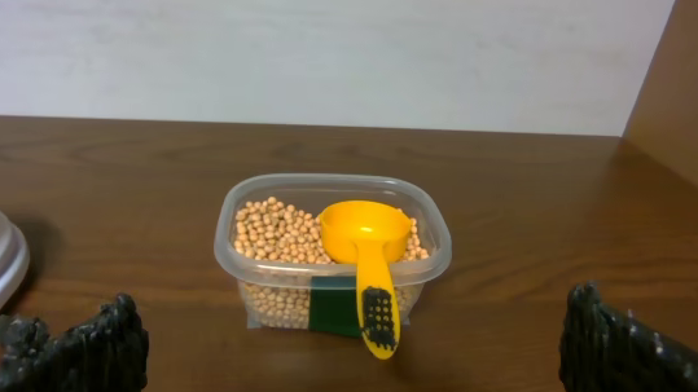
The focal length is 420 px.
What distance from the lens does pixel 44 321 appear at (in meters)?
0.296

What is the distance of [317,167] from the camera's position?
51.4 cm

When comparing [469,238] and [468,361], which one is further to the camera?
[469,238]

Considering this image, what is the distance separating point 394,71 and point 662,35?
0.408 m

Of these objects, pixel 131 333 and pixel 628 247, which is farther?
pixel 628 247

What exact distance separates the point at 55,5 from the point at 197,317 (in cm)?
44.8

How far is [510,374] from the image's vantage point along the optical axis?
286 mm

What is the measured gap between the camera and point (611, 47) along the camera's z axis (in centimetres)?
62.2

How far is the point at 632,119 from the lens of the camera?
68.3cm

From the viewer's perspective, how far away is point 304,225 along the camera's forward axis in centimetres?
33.3

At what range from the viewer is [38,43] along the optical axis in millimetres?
518

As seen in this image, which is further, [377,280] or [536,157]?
[536,157]

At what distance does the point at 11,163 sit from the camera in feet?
1.568

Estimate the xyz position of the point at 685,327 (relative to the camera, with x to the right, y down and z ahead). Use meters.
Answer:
(0.268, 0.105, 0.337)

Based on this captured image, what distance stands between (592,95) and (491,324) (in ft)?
1.657

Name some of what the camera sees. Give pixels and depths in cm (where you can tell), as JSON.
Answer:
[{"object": "clear container", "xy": [258, 298]}, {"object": "yellow scoop", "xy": [376, 307], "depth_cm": 22.3}, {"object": "dark green label", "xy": [337, 311], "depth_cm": 28.4}]

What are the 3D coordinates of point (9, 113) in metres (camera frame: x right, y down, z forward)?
(-0.462, -0.113, 0.558)

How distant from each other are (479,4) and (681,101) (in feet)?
1.070
